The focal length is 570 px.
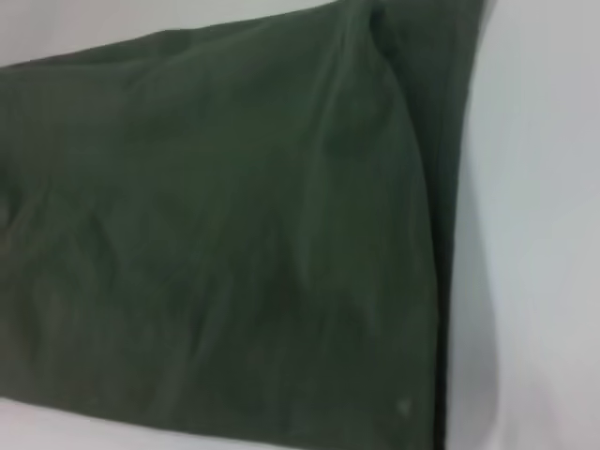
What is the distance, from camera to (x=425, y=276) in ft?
0.809

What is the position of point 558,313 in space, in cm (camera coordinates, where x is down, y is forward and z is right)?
(3.4, 22.5, 9.9)

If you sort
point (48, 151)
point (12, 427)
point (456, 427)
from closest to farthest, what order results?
1. point (456, 427)
2. point (12, 427)
3. point (48, 151)

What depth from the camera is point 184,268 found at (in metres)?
0.312

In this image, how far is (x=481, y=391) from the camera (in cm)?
22.7

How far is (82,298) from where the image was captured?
33.9 cm

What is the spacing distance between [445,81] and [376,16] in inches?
2.29

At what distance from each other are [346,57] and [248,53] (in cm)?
6.8

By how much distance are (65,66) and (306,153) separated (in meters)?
0.232

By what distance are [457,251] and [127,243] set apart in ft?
0.637

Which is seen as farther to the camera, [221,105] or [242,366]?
[221,105]

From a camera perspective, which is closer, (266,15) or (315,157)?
(315,157)

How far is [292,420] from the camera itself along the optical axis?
250 millimetres

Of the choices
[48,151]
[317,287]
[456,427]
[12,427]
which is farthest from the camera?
[48,151]

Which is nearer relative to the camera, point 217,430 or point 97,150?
point 217,430

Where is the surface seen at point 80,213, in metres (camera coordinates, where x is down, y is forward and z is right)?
(-0.009, 0.367, -0.144)

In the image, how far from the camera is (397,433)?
231 millimetres

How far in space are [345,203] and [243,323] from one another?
0.078 m

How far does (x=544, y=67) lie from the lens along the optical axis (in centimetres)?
26.3

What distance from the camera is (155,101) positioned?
1.182 ft

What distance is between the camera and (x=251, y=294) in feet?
0.935

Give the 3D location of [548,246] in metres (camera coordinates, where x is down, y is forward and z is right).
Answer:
(0.008, 0.236, 0.100)
